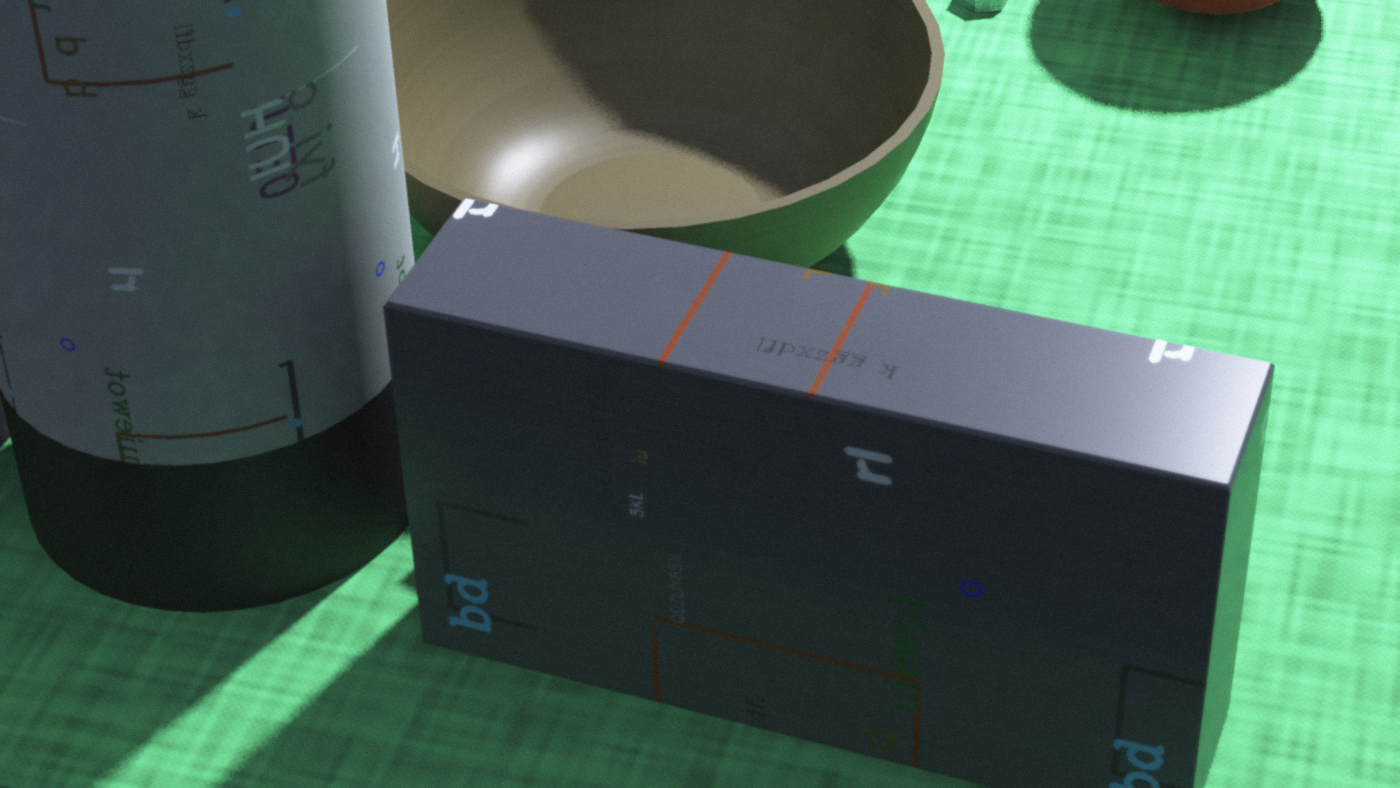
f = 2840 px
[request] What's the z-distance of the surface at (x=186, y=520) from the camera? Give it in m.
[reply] 0.566 m
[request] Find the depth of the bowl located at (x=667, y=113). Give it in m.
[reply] 0.708 m
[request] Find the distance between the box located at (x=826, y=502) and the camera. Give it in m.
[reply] 0.509 m
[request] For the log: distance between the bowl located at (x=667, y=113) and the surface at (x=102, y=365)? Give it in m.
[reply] 0.206 m
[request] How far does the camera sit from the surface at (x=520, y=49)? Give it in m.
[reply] 0.702 m
